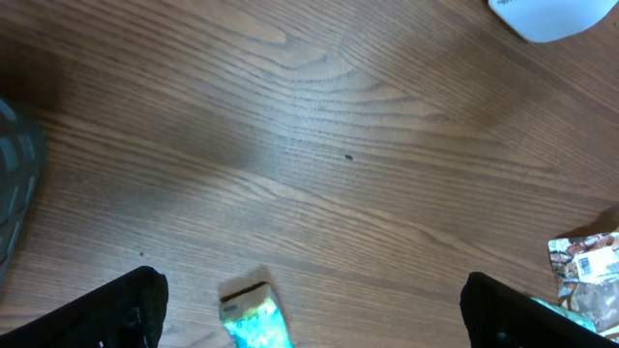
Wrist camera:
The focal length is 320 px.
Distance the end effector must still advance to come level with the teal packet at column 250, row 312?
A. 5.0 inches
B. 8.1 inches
A

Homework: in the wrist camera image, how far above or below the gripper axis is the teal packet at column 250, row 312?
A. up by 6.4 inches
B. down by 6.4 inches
B

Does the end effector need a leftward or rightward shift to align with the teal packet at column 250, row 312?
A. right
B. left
B

